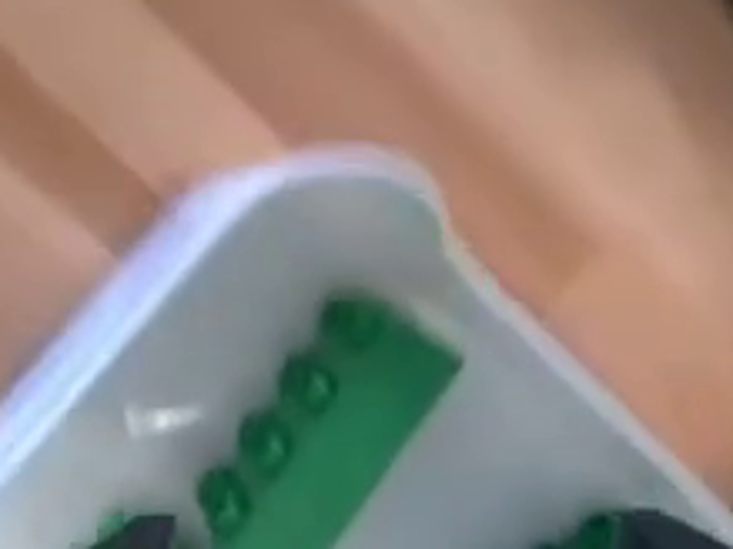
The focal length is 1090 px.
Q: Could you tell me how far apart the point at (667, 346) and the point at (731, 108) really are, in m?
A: About 0.061 meters apart.
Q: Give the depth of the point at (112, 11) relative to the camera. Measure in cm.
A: The camera is 23.6 centimeters from the point at (112, 11).
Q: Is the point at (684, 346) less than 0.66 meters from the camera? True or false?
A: True
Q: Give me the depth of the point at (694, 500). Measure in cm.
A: Around 23.3 centimeters.
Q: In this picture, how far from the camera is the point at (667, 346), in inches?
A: It's about 11.2 inches away.
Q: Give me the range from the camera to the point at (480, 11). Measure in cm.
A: Around 25.7 centimeters.
